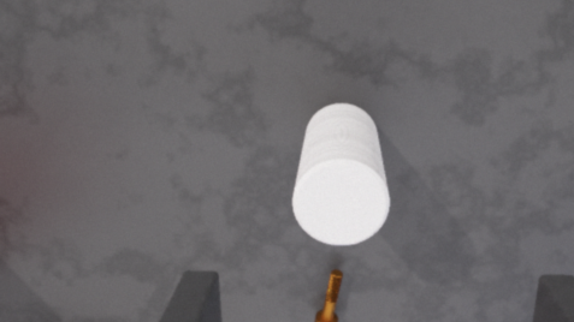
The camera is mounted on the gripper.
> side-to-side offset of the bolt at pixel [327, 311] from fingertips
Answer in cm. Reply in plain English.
Laterally, the bolt at pixel [327, 311] lies away from the gripper tips by 1.4cm left.
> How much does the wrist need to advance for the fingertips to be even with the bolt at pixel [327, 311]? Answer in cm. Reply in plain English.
Ignoring sideways offset, the bolt at pixel [327, 311] is ahead of the fingertips along the approach axis by 10.6cm.
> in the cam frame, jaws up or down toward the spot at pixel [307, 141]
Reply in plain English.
To aim directly at the spot at pixel [307, 141], the end effector must shift, in its own camera frame, up.
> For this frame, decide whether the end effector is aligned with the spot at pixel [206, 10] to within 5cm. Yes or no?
no
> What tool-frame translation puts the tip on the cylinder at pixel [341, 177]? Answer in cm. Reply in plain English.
Measured from the fingertips in the gripper frame, the cylinder at pixel [341, 177] lies 0.8cm left, 1.2cm up and 4.9cm forward.
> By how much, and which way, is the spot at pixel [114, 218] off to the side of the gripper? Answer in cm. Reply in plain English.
The side offset from the fingertips to the spot at pixel [114, 218] works out to 11.4cm left.
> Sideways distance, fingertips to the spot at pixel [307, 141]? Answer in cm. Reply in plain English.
Seen from the wrist camera, the spot at pixel [307, 141] is offset from the fingertips by 2.1cm left.
